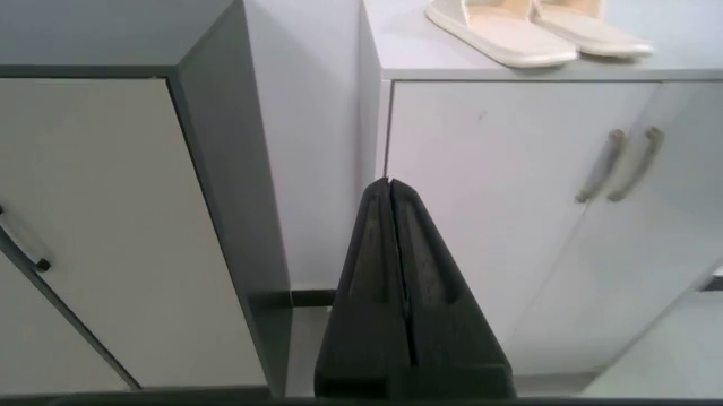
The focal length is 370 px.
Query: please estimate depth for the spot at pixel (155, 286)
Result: 340 mm.
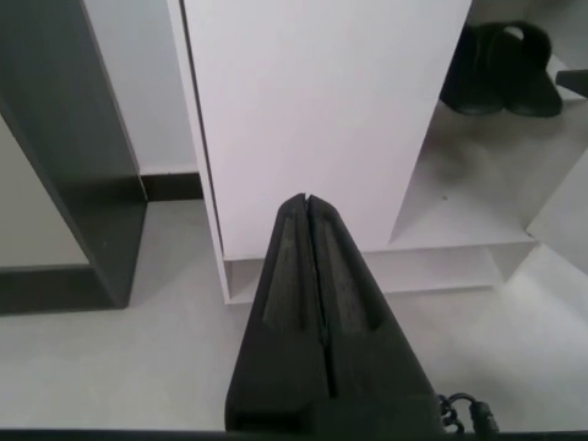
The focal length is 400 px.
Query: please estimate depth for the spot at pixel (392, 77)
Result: 286 mm.
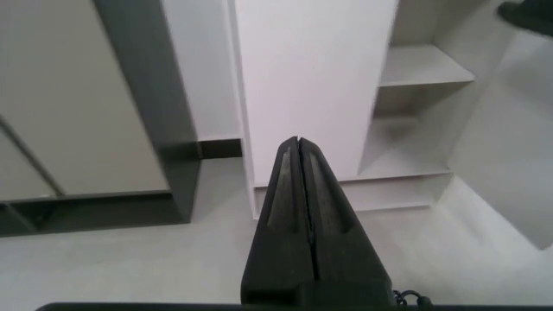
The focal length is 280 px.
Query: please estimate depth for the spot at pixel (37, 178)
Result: 430 mm.
